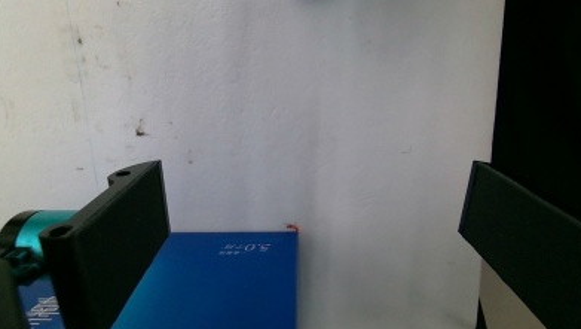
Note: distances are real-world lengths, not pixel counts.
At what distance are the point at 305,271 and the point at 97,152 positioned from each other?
0.18 m

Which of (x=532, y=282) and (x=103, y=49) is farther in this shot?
(x=103, y=49)

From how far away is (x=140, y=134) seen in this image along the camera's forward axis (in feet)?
0.78

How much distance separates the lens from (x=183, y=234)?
0.816 feet

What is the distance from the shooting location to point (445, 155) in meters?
0.24

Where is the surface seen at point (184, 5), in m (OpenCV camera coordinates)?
(-0.073, -0.110, 0.221)

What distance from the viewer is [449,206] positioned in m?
0.24

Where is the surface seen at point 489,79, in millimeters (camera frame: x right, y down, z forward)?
(138, -59, 226)

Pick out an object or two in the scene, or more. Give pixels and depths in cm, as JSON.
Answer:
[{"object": "carton", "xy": [225, 294], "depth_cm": 17.0}]

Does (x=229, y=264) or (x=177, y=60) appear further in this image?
(x=177, y=60)

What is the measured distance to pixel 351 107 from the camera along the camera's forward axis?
23.1 centimetres

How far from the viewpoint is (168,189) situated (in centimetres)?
24.6

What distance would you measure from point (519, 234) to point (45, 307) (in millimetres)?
200

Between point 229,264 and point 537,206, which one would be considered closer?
point 537,206

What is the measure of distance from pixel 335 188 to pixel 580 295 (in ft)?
0.60

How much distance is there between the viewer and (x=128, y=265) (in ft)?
0.26

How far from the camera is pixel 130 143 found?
0.788ft

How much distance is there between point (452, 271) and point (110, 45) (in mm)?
307
